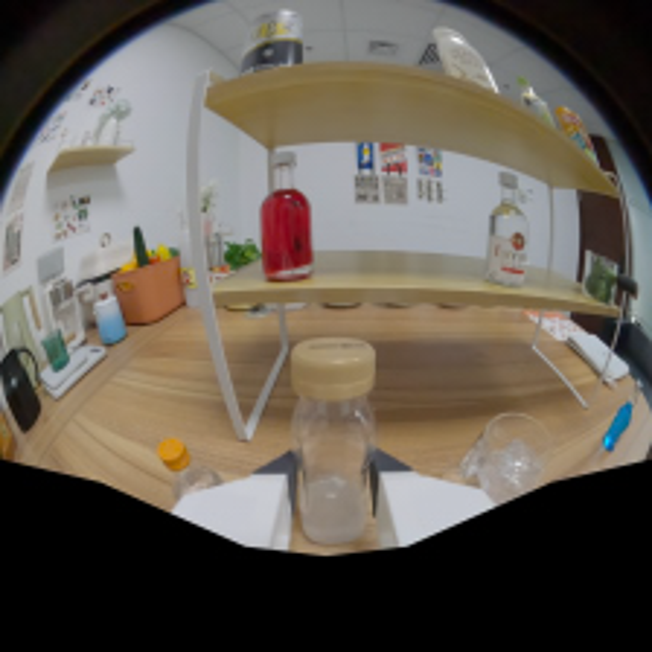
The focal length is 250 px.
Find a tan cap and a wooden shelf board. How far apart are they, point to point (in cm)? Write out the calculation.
Tan cap: at (321, 368), depth ≈ 9.1 cm
Wooden shelf board: at (342, 277), depth ≈ 18.7 cm
Difference in the image plane ≈ 5.3 cm
Depth difference = 18.7 - 9.1 = 9.6 cm
Straight-line distance = sqrt(difference in the image plane^2 + depth difference^2) = sqrt(5.3^2 + 9.6^2) = 11.0 cm
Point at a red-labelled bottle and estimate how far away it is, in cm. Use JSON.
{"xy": [286, 234], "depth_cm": 16.8}
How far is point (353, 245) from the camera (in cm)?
190.2
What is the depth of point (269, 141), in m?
0.252
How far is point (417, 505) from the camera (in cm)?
6.4
